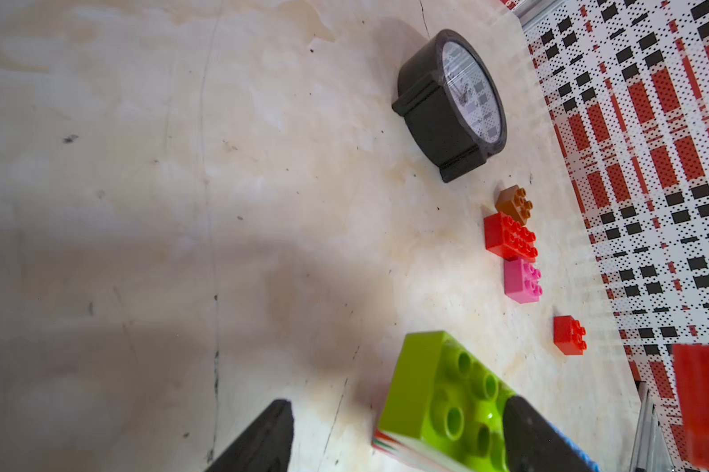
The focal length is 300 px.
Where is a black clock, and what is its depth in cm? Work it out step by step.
Location: (447, 104)
Edge pixels: (416, 53), (488, 158)
Size in the image = √((488 − 416)² + (158 − 53)²) = 127 px
Physical size ≈ 9.6 cm
Distance from the camera = focal length × physical size ÷ size in the image = 300 × 9.6 ÷ 127 = 22.7 cm
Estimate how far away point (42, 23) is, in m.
0.108
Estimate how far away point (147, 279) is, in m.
0.111
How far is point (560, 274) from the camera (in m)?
0.407
